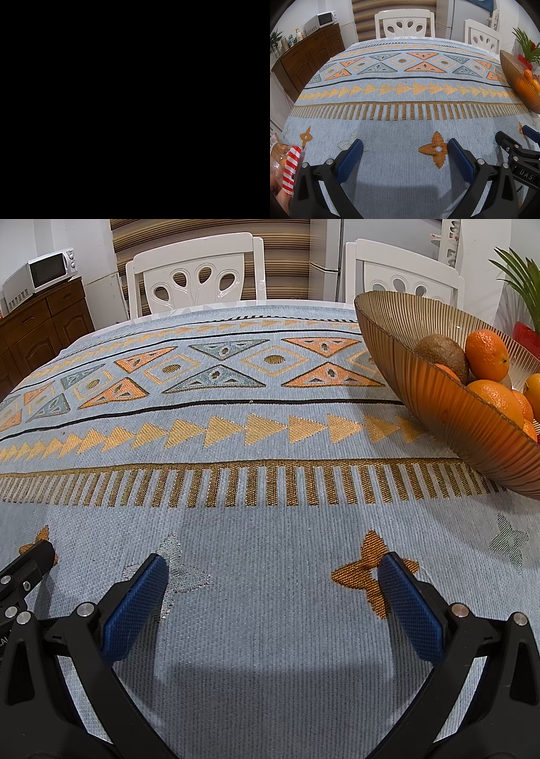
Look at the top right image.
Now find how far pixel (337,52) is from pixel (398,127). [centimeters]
172
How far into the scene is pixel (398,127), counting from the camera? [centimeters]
12
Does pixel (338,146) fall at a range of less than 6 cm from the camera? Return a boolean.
False
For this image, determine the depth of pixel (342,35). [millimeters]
1189
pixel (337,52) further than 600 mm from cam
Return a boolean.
True
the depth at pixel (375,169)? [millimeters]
95
